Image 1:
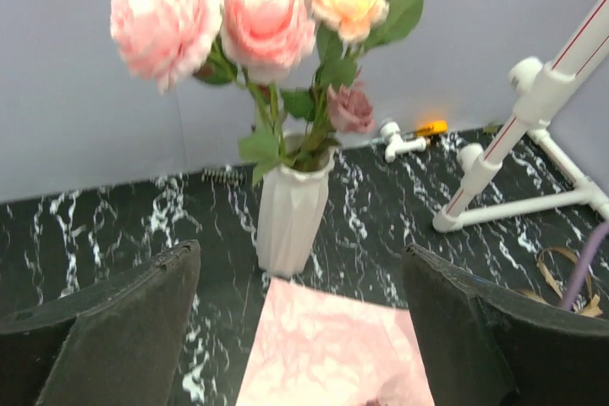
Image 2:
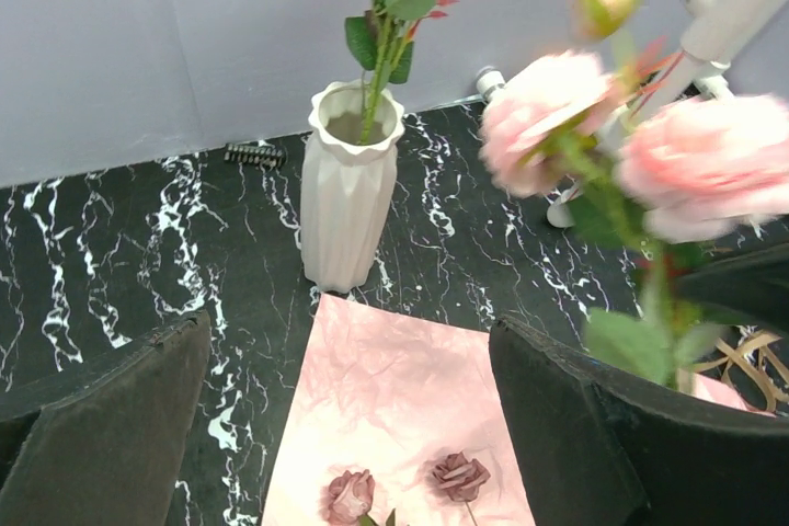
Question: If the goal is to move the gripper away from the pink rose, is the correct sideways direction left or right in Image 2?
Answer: Left.

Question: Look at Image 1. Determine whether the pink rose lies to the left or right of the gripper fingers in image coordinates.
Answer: Left.

